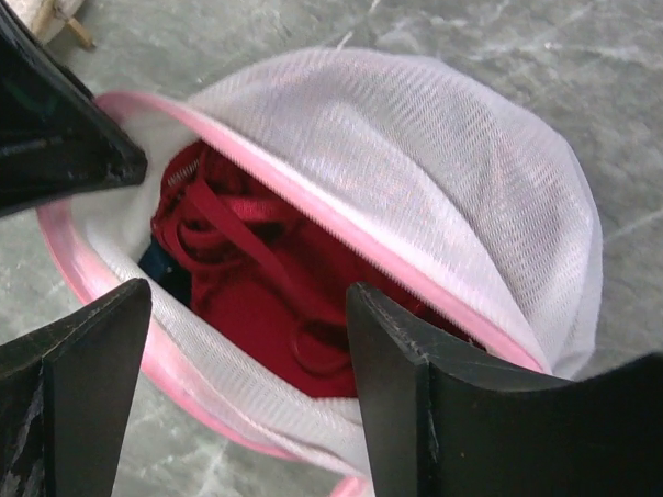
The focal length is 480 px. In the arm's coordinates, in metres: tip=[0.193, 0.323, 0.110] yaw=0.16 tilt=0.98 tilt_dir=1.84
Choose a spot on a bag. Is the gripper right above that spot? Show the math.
Bag: at (420, 167)
Where the gripper would land: (262, 289)
Gap right in the image: about 0.055 m
Gap up in the image: about 0.041 m
Image right, in the arm's axes = (cos(yaw), sin(yaw)) = (cos(0.16), sin(0.16)) = (0.987, 0.159)
Image up, in the arm's axes = (-sin(yaw), cos(yaw)) = (-0.159, 0.987)
Move = gap right * image right + gap up * image up = 0.055 * (0.987, 0.159) + 0.041 * (-0.159, 0.987) = (0.048, 0.049) m
Target = tip + move = (0.193, 0.323) + (0.048, 0.049) = (0.241, 0.372) m
Length of the move = sqrt(0.048^2 + 0.049^2) = 0.069 m
Lined up (within 0.02 m)? 0.069 >= 0.02, so no
